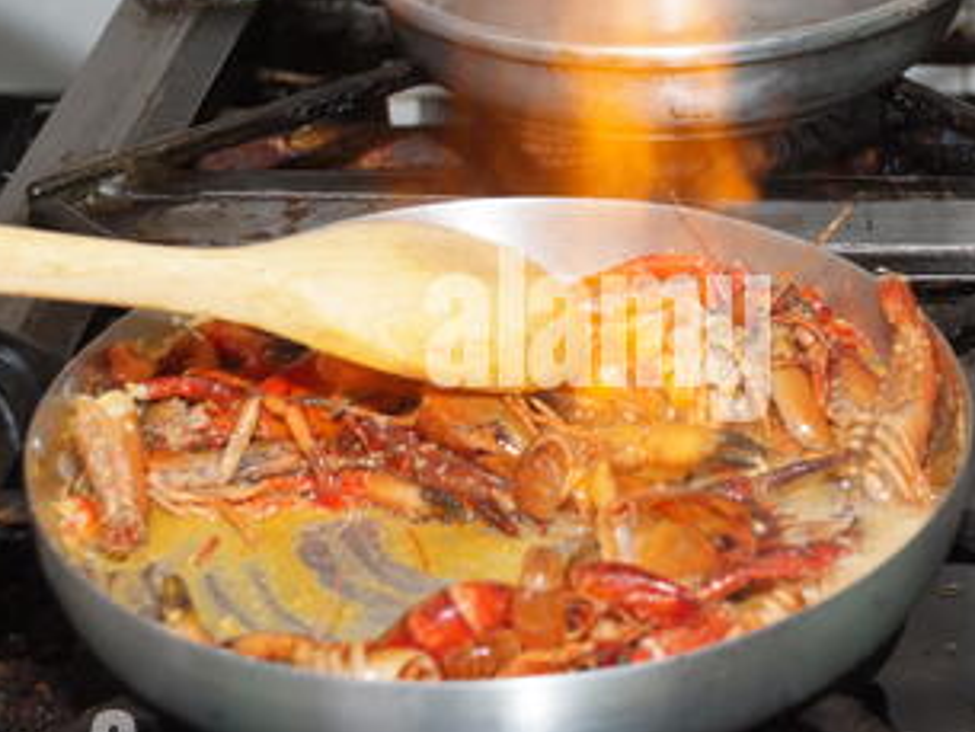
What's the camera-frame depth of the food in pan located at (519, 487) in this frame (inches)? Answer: 30.6 in.
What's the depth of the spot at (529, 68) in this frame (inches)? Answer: 34.0 in.
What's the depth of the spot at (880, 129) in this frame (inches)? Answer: 40.4 in.
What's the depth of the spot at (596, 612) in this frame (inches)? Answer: 28.2 in.
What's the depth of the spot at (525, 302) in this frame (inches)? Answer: 31.2 in.
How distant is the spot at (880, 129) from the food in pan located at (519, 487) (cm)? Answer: 31.0 cm.
